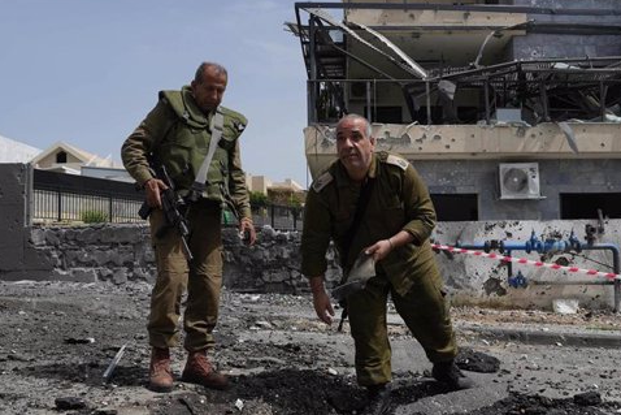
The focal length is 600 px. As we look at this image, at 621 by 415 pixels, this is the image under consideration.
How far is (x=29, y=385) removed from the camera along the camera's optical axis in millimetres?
3549

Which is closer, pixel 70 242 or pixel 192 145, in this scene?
pixel 192 145

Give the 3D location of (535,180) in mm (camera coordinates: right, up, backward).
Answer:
(5093, 622, -13277)

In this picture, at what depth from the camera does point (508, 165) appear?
43.9ft

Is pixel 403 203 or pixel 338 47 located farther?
pixel 338 47

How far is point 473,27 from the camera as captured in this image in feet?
48.2

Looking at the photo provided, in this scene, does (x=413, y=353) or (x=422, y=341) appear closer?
(x=422, y=341)

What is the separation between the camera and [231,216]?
3.70 meters

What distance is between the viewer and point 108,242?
1025 centimetres

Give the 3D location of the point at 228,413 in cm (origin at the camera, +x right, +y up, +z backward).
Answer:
(-43, -106, -311)

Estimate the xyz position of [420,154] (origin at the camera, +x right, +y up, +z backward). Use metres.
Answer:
(2.45, 1.19, -13.34)

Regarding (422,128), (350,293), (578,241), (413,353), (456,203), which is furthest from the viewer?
(456,203)

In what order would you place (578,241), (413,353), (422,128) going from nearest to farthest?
(413,353) < (578,241) < (422,128)

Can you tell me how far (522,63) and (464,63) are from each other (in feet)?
15.8

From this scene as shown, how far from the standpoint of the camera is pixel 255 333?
6287 millimetres

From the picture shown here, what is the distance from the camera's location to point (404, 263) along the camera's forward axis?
3.35m

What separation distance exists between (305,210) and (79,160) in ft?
165

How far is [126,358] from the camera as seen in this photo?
445 cm

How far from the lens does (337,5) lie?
1368cm

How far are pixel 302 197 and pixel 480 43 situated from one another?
98.4 ft

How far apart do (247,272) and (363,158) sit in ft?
22.5

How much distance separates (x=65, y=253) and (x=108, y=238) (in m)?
0.75

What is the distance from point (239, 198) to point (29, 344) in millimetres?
2376
